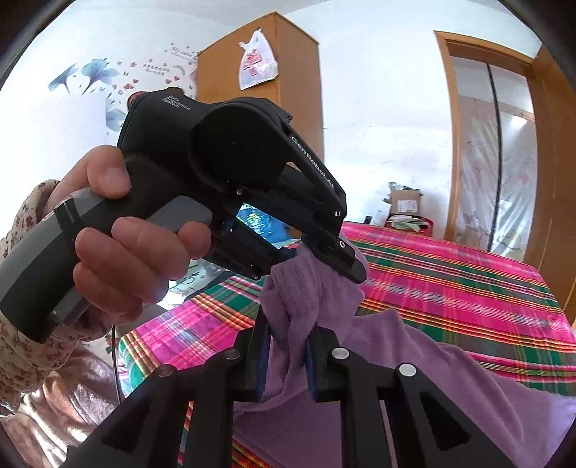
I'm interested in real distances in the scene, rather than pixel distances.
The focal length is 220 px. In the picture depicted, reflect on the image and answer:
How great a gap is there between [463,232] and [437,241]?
3.906 feet

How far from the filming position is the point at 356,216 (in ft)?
5.40

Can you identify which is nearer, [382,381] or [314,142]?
[382,381]

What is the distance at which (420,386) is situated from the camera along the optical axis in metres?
0.06

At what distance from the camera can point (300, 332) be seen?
0.10 meters

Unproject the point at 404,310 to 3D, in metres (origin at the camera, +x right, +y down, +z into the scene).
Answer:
(0.202, 0.103, 0.327)

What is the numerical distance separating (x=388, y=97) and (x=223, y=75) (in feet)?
4.01

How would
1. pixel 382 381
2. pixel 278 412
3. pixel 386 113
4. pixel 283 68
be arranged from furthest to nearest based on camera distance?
pixel 386 113, pixel 283 68, pixel 278 412, pixel 382 381

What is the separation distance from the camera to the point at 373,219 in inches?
54.82

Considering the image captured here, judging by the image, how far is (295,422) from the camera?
171 mm

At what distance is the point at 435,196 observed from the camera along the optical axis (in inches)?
47.52

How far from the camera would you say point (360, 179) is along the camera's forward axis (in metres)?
1.52

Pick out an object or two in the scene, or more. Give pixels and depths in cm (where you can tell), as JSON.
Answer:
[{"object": "hanging plastic bag", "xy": [257, 61]}, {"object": "purple fleece garment", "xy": [471, 387]}, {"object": "wooden wardrobe", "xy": [295, 100], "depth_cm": 119.5}]

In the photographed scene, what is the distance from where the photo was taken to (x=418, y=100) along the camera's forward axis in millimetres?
1021

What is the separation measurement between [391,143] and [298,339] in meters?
1.59

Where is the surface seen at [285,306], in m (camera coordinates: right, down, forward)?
(0.000, 0.028, 0.108)

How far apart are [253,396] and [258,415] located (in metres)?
0.17

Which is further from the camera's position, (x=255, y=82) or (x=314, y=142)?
(x=314, y=142)
